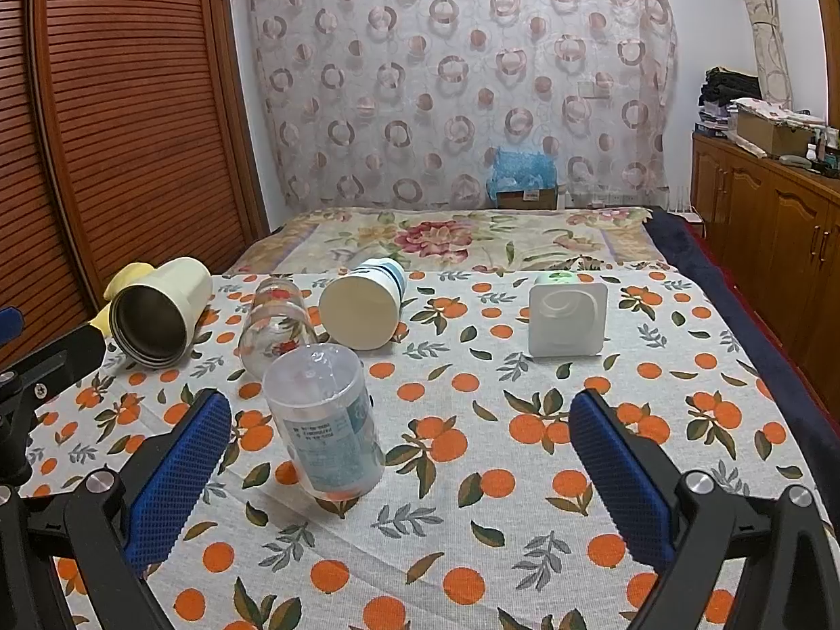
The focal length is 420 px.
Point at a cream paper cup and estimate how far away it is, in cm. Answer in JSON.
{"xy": [362, 302], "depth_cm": 35.0}
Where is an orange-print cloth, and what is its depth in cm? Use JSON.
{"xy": [482, 574], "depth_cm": 16.9}
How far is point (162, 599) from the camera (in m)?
0.154
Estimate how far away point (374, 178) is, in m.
2.294
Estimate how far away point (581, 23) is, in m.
1.657
